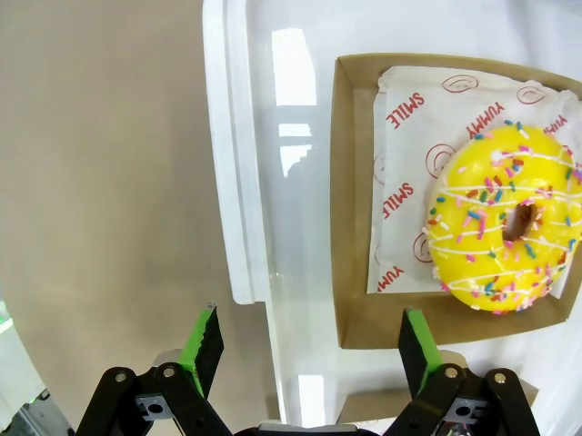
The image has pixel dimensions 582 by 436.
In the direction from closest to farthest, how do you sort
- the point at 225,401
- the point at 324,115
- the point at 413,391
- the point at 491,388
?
1. the point at 491,388
2. the point at 413,391
3. the point at 324,115
4. the point at 225,401

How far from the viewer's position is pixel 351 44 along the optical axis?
133 mm

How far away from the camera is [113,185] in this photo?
0.574ft

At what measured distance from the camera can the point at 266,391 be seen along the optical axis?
214 millimetres

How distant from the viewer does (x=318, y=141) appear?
0.151 m

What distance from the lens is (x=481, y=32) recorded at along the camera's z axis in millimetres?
123

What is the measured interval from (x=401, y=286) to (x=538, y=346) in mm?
132

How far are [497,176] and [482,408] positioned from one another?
9.0cm

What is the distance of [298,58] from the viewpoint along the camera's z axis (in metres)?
0.137

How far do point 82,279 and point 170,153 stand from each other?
0.119 meters

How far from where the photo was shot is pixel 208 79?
0.413 feet

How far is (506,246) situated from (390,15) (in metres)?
0.120

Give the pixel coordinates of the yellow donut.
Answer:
(505,227)

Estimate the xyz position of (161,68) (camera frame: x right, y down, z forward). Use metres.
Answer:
(-0.069, -0.084, 0.152)

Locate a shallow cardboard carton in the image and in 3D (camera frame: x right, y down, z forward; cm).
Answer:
[349,227], at (2.7, 0.1, 15.4)

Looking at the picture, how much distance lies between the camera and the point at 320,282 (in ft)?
0.572

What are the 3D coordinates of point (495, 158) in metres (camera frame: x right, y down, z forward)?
(0.085, -0.028, 0.117)

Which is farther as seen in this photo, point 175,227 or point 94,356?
point 94,356

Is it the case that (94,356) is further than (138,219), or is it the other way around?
(94,356)
